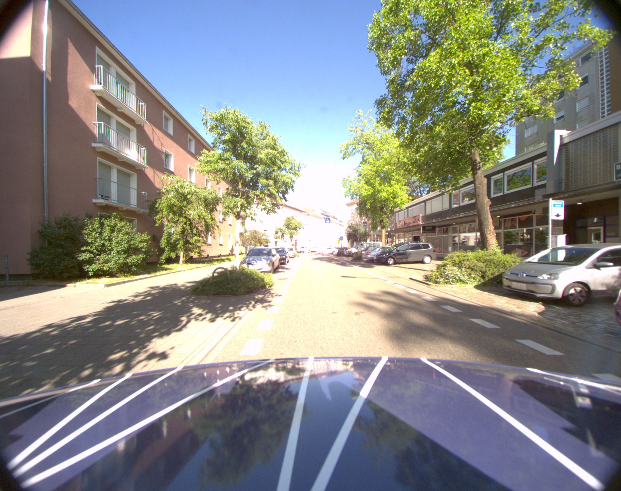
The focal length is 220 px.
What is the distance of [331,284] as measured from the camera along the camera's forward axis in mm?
9040

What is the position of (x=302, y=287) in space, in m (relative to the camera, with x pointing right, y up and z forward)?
(-0.35, -1.58, 8.71)

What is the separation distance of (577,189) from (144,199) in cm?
2487

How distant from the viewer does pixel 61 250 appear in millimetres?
8280

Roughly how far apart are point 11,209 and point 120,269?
417 centimetres

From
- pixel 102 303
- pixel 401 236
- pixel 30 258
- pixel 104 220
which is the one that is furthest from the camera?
pixel 401 236

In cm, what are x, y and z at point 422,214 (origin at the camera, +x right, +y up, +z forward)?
(1366, 411, 2677)

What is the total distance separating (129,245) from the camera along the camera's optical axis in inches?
372

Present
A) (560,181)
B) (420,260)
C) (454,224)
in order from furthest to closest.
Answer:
(454,224), (420,260), (560,181)

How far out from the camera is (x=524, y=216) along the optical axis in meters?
14.1

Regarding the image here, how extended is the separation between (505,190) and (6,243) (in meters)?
26.7

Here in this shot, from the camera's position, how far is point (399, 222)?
28295 millimetres

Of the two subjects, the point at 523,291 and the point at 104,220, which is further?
the point at 104,220

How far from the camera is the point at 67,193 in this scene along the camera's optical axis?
970 cm

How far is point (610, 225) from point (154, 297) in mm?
22415

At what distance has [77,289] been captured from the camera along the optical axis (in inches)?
306

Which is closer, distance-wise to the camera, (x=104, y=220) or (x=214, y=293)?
(x=214, y=293)

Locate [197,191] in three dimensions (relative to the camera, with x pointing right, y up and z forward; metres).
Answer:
(-3.92, 1.93, 7.49)

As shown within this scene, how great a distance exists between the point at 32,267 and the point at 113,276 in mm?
2404

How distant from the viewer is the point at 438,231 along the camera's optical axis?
2366 cm

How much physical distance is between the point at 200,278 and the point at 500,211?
17834 millimetres

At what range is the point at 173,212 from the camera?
13148 millimetres

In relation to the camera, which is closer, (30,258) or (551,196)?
(30,258)
